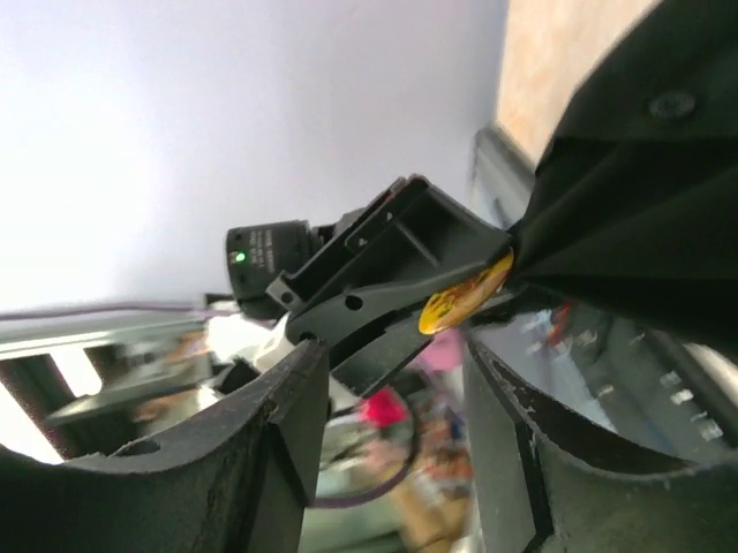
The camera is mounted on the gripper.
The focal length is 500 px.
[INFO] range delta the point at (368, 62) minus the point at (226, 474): 60.8 cm
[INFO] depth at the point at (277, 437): 8.8 cm
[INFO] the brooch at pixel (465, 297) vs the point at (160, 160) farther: the point at (160, 160)
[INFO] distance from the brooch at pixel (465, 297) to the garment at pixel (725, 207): 8.9 cm
